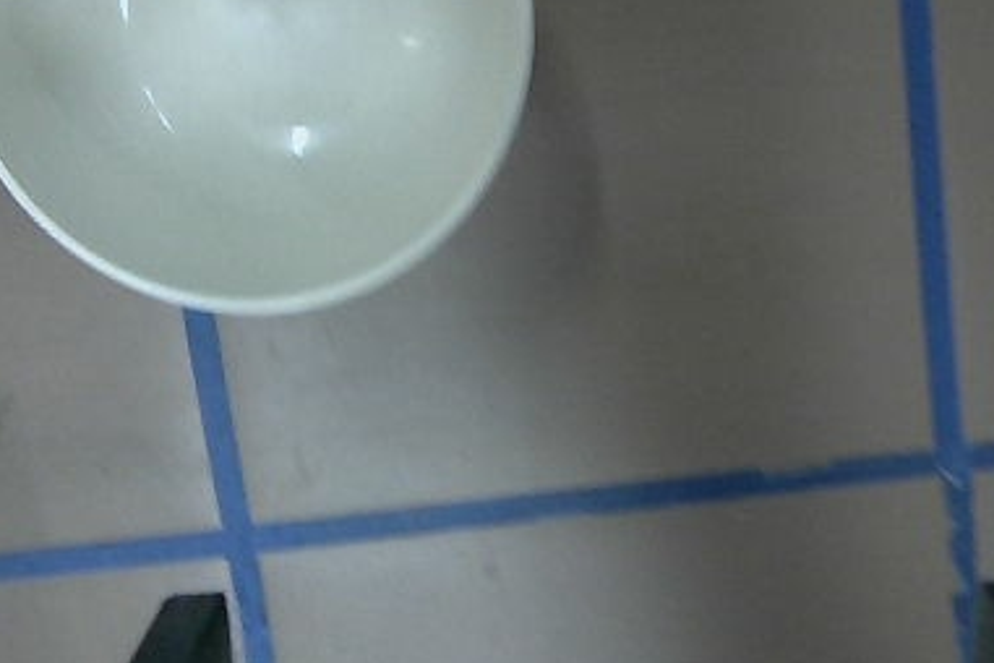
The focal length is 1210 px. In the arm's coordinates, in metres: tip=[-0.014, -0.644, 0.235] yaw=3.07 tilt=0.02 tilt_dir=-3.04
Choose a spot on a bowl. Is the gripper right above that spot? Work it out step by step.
Bowl: pixel (241, 11)
Spot straight below the gripper: (527, 277)
Error right in the picture ≈ -0.088 m
Error up in the picture ≈ 0.087 m
Picture right, in the arm's axes = (cos(yaw), sin(yaw)) = (cos(3.07), sin(3.07)) = (-0.997, 0.072)
Picture up, in the arm's axes = (-sin(yaw), cos(yaw)) = (-0.072, -0.997)
Move = error right × picture right + error up × picture up = -0.088 × (-0.997, 0.072) + 0.087 × (-0.072, -0.997) = (0.081, -0.093) m
Goal = tip + move = (-0.014, -0.644) + (0.081, -0.093) = (0.067, -0.737) m
Distance to move = √(0.081² + (-0.093)²) = 0.123 m
Lined up (within 0.02 m)? 0.123 ≥ 0.02, so no
